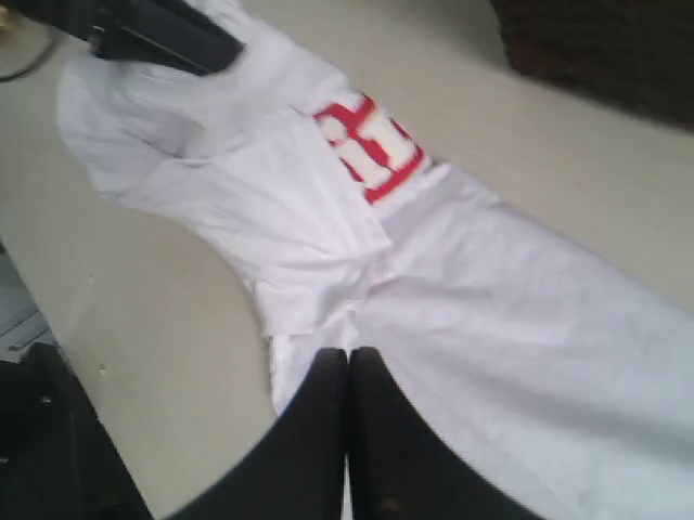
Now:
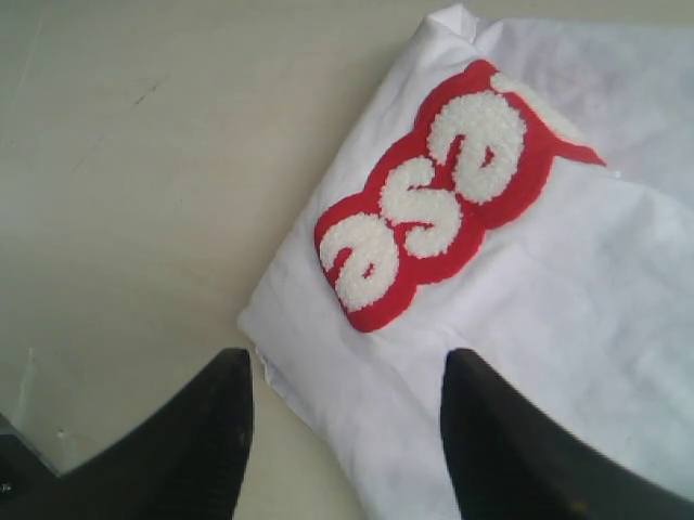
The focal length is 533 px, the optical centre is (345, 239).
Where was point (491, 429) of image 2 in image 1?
on the gripper
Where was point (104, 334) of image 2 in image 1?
[170, 307]
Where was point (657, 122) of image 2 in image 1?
out of view
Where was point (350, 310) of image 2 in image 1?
hidden
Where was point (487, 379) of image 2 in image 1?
on the gripper
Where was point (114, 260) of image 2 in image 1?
[199, 246]
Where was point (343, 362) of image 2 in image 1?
hidden
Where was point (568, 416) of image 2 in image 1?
out of view
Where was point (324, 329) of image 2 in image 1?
hidden
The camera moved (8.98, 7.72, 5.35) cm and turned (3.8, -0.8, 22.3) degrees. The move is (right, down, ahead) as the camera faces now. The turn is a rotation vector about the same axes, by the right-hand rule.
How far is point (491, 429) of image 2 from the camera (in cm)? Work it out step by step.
In image 1: it moves with the camera, so can't triangulate
Depth: about 8.7 cm
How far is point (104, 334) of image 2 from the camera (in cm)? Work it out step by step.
In image 1: (170, 307)
Lens distortion: small
Without the rotation = (170, 307) rotated by (-3.8, 0.8, -22.3) degrees = (222, 403)
Parallax in x = 222 - 104 = 118 px
Pixels from centre = 222 - 345 = -123 px
Depth = (focal length * move right - pixels from centre * move ahead) / parallax = (533 * 8.98 - (-123) * 5.35) / 118 = (4786.34 - (-658.05)) / 118 = 5444.39 / 118 = 46.1 cm
